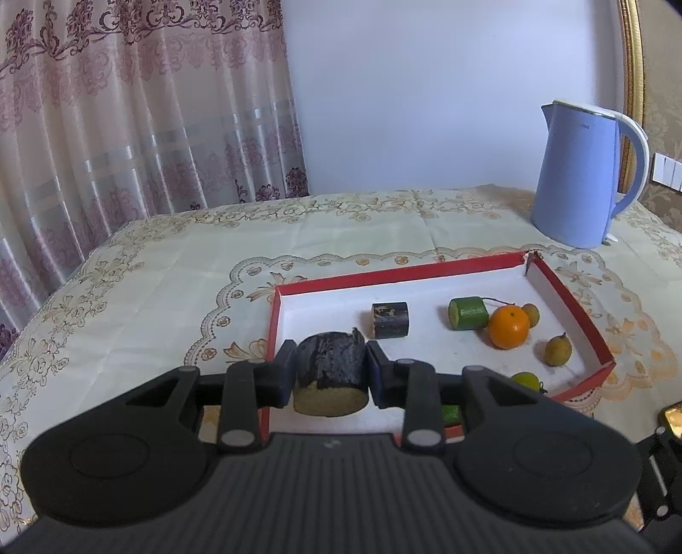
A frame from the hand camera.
the blue kettle located at column 584, row 179 observed depth:
14.0 inches
measured depth of the point at column 511, row 154:
38.8 inches
distance from camera to the red tray located at column 396, row 275:
13.6 inches
depth reading for the point at column 292, row 53:
41.0 inches
